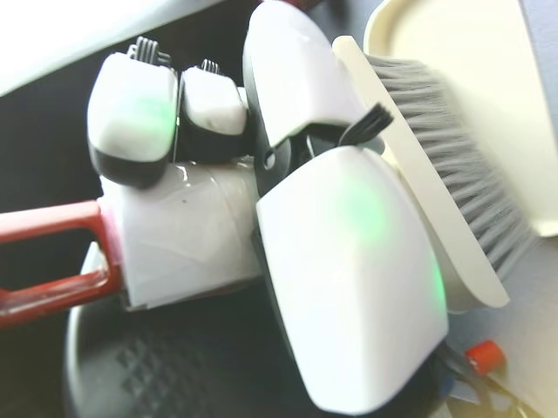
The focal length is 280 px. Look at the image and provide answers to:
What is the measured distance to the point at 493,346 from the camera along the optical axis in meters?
0.295

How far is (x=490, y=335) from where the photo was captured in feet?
0.976

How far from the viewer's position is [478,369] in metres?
0.296
